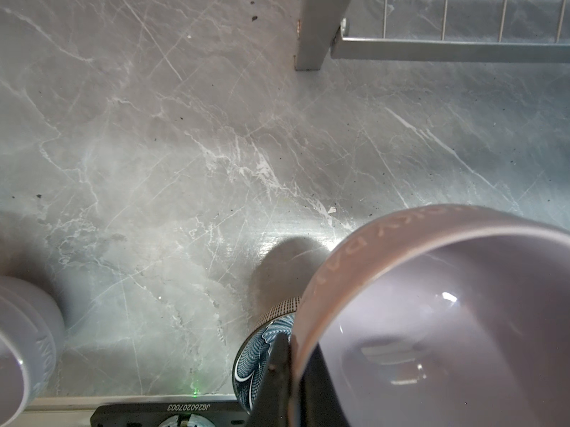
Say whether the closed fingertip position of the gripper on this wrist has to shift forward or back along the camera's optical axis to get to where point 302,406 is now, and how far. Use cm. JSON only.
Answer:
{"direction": "back", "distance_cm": 2.7}

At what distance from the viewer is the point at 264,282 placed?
23.1 cm

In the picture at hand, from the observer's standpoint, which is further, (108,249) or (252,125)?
(108,249)

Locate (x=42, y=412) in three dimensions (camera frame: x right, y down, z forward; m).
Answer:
(-0.256, 0.199, 0.272)

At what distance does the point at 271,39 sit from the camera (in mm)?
181

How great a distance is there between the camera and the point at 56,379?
0.855ft

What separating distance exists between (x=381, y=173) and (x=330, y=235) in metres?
0.068

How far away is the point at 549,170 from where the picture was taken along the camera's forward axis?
7.92 inches

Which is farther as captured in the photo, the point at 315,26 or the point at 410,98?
the point at 410,98

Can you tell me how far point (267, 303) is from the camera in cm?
23.7

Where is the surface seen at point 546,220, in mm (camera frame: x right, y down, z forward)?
(248, 6, 212)

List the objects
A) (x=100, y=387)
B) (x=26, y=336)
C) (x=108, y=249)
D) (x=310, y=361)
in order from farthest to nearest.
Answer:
(x=100, y=387), (x=108, y=249), (x=26, y=336), (x=310, y=361)

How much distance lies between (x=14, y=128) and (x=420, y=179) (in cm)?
33.4

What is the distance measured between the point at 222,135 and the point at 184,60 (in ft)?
0.187

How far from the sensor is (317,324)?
68mm

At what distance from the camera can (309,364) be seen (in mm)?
77

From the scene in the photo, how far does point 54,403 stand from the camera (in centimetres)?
26.9

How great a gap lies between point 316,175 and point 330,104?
5.5 cm

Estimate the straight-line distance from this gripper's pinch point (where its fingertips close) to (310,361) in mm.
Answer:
23

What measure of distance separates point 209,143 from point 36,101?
0.132 m

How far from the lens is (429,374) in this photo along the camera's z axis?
11.6 cm

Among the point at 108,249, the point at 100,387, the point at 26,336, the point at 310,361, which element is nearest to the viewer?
the point at 310,361

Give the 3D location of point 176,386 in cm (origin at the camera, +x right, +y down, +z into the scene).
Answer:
(-11.4, 17.2, 26.2)

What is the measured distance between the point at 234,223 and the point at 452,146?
20.0 centimetres

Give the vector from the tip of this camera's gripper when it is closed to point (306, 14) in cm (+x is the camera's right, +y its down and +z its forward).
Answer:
(0.4, -13.5, 1.3)

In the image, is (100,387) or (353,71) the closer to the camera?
(353,71)

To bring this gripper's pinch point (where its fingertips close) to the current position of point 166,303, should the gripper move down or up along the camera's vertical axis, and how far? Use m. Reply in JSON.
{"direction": "down", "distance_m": 0.032}
